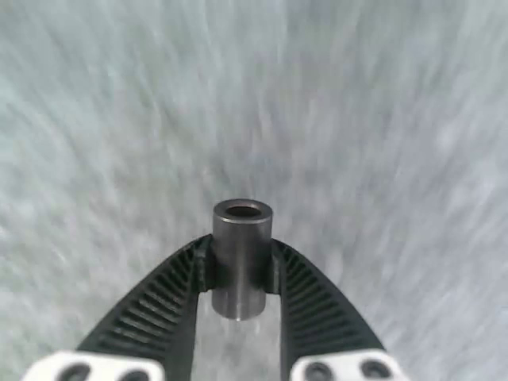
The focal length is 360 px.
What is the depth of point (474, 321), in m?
0.161
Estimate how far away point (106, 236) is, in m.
0.141
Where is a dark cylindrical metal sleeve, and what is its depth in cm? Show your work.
Pixel: (242, 221)
Edges: (238, 320), (243, 199)
Span in the image = sqrt((243 - 238)^2 + (320 - 199)^2) = 121 px
Physical span ≈ 3.8 cm
Distance from the camera = focal length * physical span / span in the image = 360 * 3.8 / 121 = 11.3 cm
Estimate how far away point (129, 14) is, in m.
0.123
